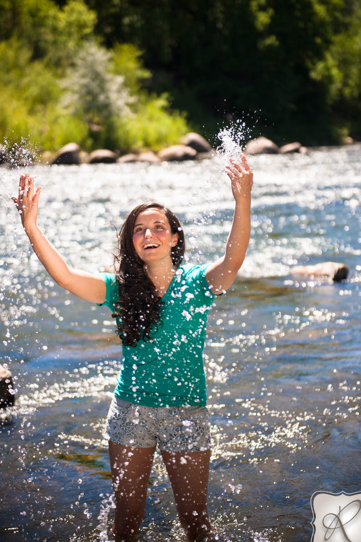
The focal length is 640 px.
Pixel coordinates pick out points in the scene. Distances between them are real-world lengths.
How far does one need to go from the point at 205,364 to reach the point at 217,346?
26.5 inches

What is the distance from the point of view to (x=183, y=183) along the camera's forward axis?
2231 centimetres

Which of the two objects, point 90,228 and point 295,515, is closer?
point 295,515

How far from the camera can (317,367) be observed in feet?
22.0

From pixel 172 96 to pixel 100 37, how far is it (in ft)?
20.0

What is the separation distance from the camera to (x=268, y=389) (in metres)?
6.24

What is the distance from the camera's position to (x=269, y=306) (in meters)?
9.09

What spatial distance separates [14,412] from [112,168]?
22.9 metres

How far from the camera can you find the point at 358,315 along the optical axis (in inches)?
334

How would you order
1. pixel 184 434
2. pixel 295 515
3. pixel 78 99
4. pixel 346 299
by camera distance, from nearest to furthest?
pixel 184 434 → pixel 295 515 → pixel 346 299 → pixel 78 99

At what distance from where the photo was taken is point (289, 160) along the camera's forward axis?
102ft

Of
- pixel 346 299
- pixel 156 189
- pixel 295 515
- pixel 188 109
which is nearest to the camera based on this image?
pixel 295 515

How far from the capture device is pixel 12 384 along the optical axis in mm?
5968

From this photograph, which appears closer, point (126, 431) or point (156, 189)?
point (126, 431)

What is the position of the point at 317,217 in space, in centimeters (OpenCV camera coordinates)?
(351, -136, 1629)

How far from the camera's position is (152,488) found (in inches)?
180

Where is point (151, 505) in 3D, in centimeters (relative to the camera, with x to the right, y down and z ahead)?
(-20, 158, 432)

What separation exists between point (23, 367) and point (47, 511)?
2.87 metres

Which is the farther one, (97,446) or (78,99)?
(78,99)

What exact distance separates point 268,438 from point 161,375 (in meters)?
2.20

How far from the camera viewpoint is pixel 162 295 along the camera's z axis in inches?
140

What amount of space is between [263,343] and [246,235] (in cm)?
432

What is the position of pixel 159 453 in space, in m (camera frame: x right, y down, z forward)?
(-0.17, 1.45, 5.06)
